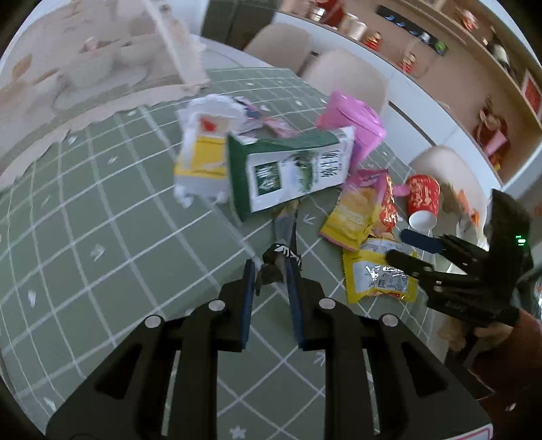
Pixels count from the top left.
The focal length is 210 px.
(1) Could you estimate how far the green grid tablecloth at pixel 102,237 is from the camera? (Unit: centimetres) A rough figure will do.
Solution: Seen from the camera, the green grid tablecloth at pixel 102,237 lies at a depth of 14 centimetres.
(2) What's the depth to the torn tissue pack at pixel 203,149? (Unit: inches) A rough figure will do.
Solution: Looking through the camera, the torn tissue pack at pixel 203,149 is about 8 inches away.
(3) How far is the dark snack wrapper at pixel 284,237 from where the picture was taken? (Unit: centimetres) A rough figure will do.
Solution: Seen from the camera, the dark snack wrapper at pixel 284,237 lies at a depth of 20 centimetres.
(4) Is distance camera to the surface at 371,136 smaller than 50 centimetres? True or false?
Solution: true
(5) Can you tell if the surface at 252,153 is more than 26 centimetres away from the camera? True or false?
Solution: false
